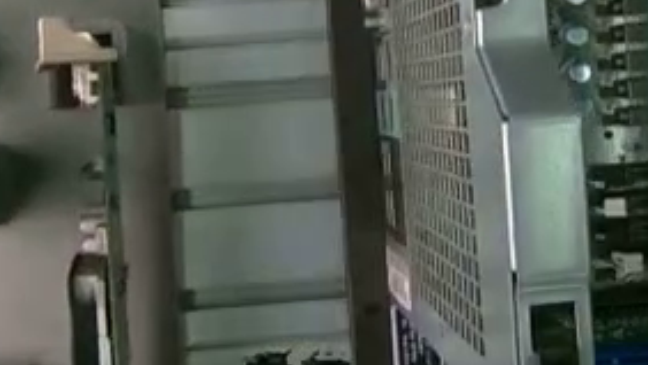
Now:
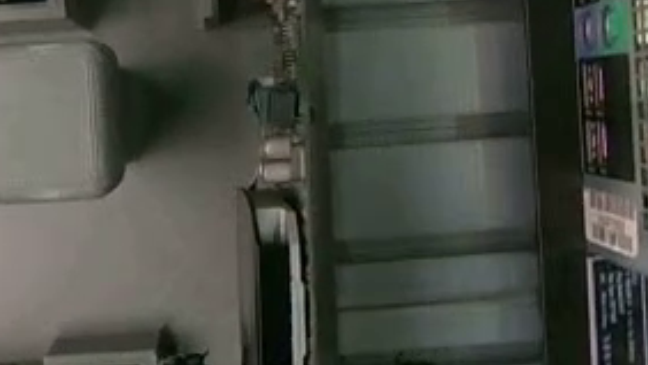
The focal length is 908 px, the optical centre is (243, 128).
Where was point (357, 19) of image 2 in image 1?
[203, 96]
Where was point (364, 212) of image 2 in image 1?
[205, 265]
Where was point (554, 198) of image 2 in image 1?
[359, 256]
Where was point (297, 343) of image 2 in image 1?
out of view
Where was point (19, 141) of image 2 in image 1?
out of view
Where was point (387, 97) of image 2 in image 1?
[223, 166]
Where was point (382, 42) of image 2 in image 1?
[219, 118]
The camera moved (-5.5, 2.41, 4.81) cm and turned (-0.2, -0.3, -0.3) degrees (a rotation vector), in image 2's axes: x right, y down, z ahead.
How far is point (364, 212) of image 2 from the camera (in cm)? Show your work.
In image 1: (205, 265)
Lens distortion: small
Without the rotation = (205, 265) rotated by (0.2, 0.3, 0.3) degrees = (209, 262)
Parallax in x = 209 - 364 = -155 px
Pixels from centre = 209 - 243 = -34 px
Depth = (focal length * move right - pixels from centre * move ahead) / parallax = (908 * (-5.5) - (-34) * 4.81) / (-155) = (-4994 - (-163.54)) / (-155) = -4830.46 / (-155) = 31.2 cm
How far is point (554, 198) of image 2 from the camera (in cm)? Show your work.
In image 1: (359, 256)
Lens distortion: small
Without the rotation = (359, 256) rotated by (0.2, 0.3, 0.3) degrees = (363, 253)
Parallax in x = 363 - 554 = -191 px
Pixels from centre = 363 - 243 = 120 px
Depth = (focal length * move right - pixels from centre * move ahead) / parallax = (908 * (-5.5) - 120 * 4.81) / (-191) = (-4994 - 577.2) / (-191) = -5571.2 / (-191) = 29.2 cm
